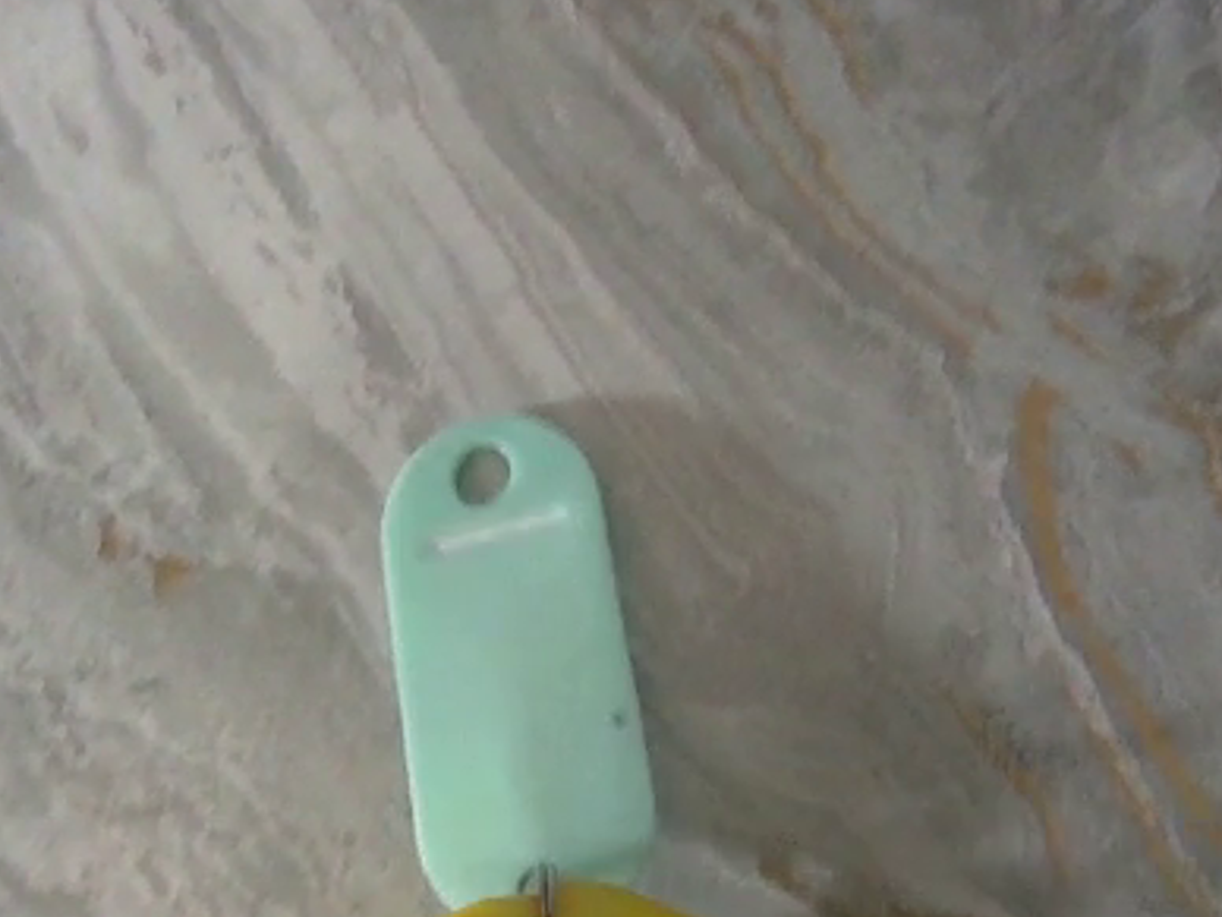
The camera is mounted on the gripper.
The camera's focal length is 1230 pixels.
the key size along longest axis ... 0.042 m.
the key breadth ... 0.022 m.
